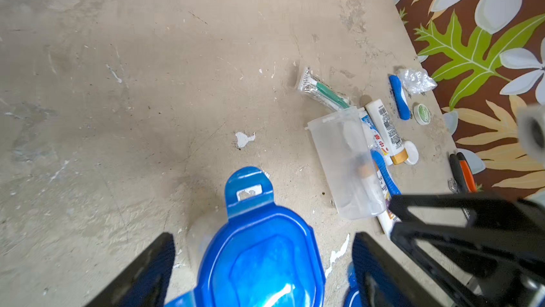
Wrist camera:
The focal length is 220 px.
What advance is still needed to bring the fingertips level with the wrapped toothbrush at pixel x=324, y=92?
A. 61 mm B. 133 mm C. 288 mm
C
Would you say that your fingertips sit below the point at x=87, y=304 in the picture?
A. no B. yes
A
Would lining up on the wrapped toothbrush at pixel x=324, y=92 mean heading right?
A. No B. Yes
B
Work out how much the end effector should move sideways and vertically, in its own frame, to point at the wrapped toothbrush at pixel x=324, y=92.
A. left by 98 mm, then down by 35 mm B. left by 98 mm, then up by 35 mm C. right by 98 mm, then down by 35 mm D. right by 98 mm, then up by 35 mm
C
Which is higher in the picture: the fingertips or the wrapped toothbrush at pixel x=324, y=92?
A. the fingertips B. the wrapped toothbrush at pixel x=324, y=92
B
